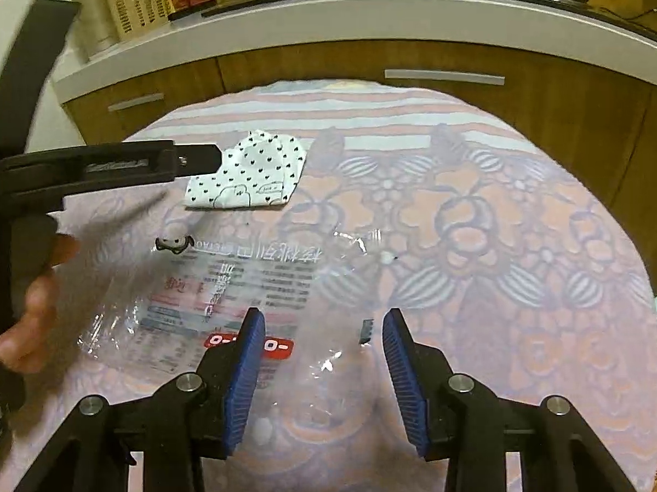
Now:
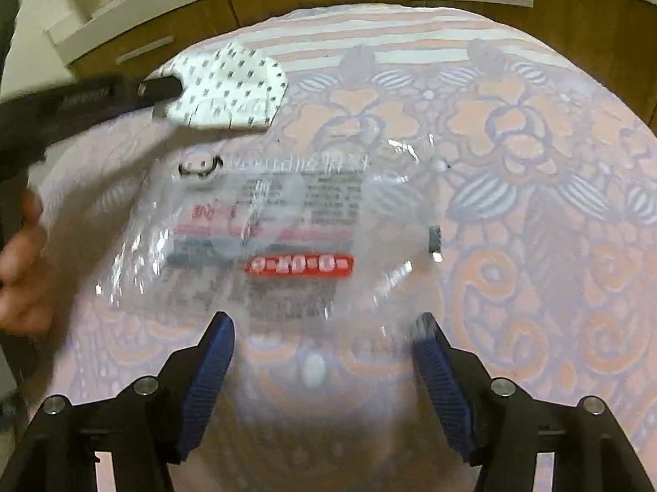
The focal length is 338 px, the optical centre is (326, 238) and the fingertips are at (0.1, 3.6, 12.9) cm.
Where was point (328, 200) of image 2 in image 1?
[282, 286]
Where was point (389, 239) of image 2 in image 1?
[332, 324]
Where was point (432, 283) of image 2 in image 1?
[364, 366]
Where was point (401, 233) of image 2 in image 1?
[344, 319]
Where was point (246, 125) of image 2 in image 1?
[218, 206]
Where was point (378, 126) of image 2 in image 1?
[337, 215]
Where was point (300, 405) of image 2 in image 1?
[250, 457]
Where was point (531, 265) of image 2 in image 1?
[460, 352]
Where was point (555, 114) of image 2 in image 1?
[506, 203]
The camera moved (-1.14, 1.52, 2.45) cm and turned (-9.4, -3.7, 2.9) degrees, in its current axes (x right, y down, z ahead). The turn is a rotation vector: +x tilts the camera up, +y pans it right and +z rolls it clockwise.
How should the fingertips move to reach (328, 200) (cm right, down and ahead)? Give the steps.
Same point in image 1: (282, 286)
Lens distortion: small
With the camera's turn undone = (282, 286) rotated by (9.4, 3.7, -2.9) degrees = (305, 232)
Shift in y = 232 - 200 = 32 px
Pixels from centre = 232 - 238 = -6 px
Depth = (focal length * move down - pixels from centre * move ahead) / shift = (338 * 1.52 - (-6) * 2.45) / 32 = (513.76 - (-14.7)) / 32 = 528.46 / 32 = 16.5 cm
Right of the camera = (x - centre x) * depth / focal length = (328 - 326) * 16.5 / 338 = 0.1 cm
Down from the camera = (y - centre y) * depth / focal length = (200 - 238) * 16.5 / 338 = -1.9 cm
From the fingertips = (right, down, depth) - fingertips = (0.1, -1.9, 16.5) - (0.1, 3.6, 12.9) = (0.0, -5.5, 3.6) cm
Between the fingers? no
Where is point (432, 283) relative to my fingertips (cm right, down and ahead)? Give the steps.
Same point in image 1: (364, 366)
Lens distortion: small
With the camera's turn undone = (364, 366) rotated by (9.4, 3.7, -2.9) degrees = (389, 304)
Shift in x = 389 - 432 = -43 px
Pixels from centre = 389 - 326 = 63 px
Depth = (focal length * move right - pixels from centre * move ahead) / shift = (338 * (-1.14) - 63 * 2.45) / (-43) = (-385.32 - 154.35) / (-43) = -539.67 / (-43) = 12.6 cm
Right of the camera ≈ 4.1 cm
Down from the camera ≈ 1.7 cm
From the fingertips = (right, down, depth) - fingertips = (4.1, 1.7, 12.6) - (0.1, 3.6, 12.9) = (4.0, -1.9, -0.3) cm
Between the fingers? no
